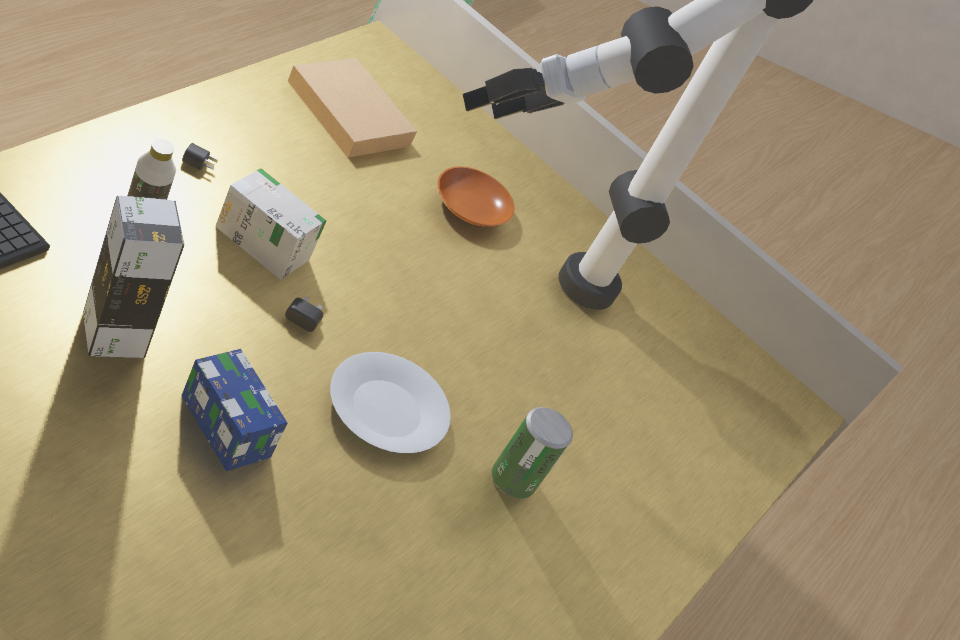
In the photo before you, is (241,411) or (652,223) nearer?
(241,411)

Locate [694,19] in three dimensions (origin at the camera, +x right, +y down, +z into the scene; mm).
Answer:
(272, -381, 1663)

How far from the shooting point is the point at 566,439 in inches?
66.11

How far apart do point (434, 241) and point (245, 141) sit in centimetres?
32.7

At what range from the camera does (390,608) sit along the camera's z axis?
155.0 centimetres

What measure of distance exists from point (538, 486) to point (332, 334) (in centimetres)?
35.3

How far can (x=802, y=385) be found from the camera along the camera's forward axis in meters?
2.161

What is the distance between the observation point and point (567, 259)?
6.834ft

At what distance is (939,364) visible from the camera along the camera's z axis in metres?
3.743

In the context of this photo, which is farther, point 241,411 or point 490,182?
point 490,182

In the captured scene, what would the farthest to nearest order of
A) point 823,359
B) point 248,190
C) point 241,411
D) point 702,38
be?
point 823,359, point 248,190, point 702,38, point 241,411

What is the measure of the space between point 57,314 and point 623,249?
0.839m

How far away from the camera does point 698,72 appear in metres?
1.812

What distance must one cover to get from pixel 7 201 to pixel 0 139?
1245mm

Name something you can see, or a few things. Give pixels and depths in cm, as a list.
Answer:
- bottle [154,172]: 175.4 cm
- plate [390,402]: 176.5 cm

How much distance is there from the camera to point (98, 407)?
157.6cm

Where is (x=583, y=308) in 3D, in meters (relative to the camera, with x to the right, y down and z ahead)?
(0.163, -0.018, 2.069)

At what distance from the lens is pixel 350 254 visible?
1937 millimetres
